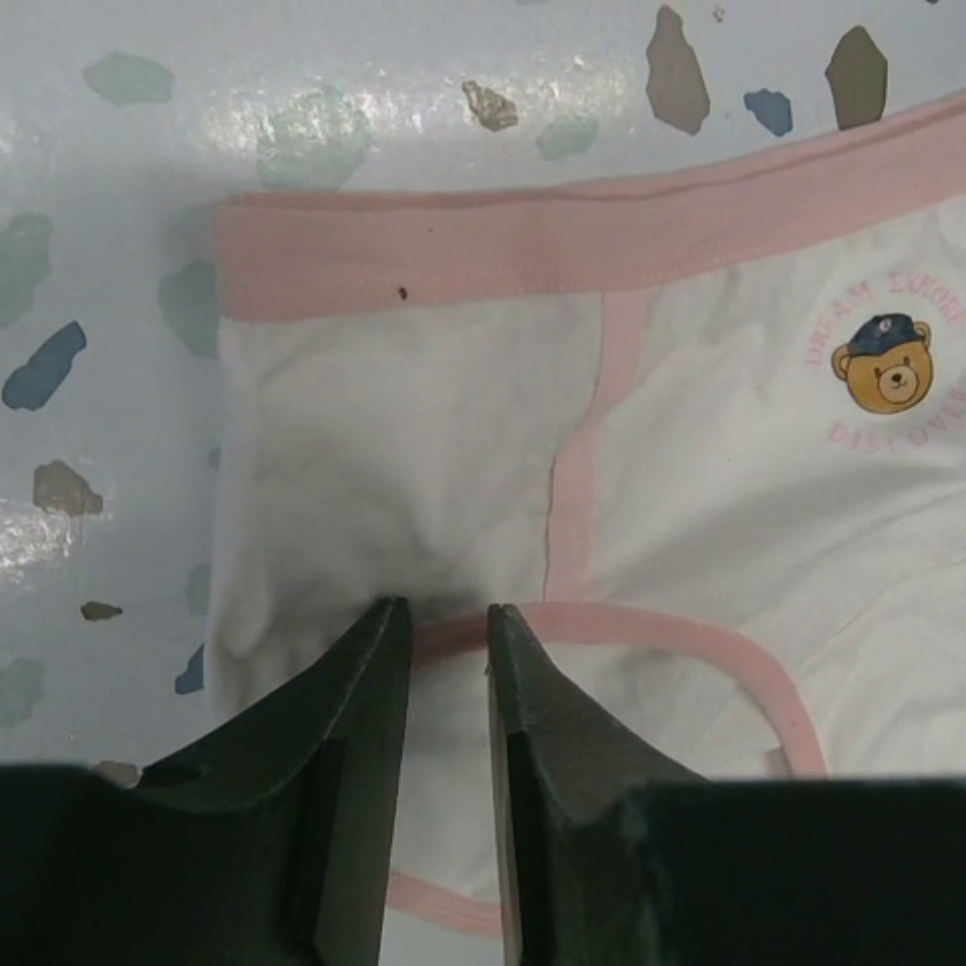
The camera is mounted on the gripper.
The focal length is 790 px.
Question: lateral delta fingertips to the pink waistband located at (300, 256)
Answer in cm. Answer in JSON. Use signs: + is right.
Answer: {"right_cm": -2.2}

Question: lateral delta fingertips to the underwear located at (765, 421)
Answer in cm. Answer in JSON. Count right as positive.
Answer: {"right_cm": 6.8}

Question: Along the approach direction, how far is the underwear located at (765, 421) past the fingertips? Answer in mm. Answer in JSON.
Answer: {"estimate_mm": 43}

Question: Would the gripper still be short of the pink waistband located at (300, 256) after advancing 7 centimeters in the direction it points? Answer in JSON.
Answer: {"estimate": false}

